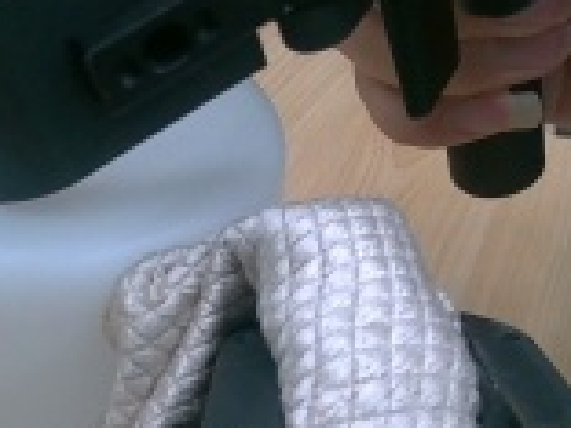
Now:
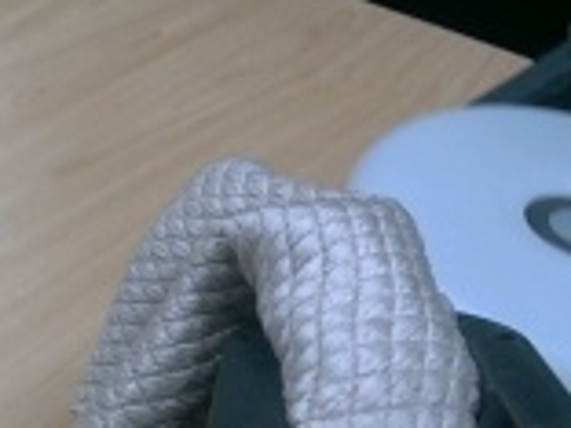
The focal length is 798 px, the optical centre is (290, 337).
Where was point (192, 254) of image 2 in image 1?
moved
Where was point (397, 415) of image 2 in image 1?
moved
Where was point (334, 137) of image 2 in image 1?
hidden
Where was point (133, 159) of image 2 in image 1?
out of view
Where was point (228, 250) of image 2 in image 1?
moved
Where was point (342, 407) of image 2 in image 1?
moved
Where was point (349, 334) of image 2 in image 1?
moved
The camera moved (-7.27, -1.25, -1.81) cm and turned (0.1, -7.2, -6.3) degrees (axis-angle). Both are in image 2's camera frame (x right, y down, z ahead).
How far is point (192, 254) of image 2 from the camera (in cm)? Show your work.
In image 1: it moved, so can't triangulate
Estimated depth ≈ 9.8 cm
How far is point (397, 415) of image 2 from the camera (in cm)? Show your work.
In image 1: it moved, so can't triangulate
Estimated depth ≈ 7.8 cm
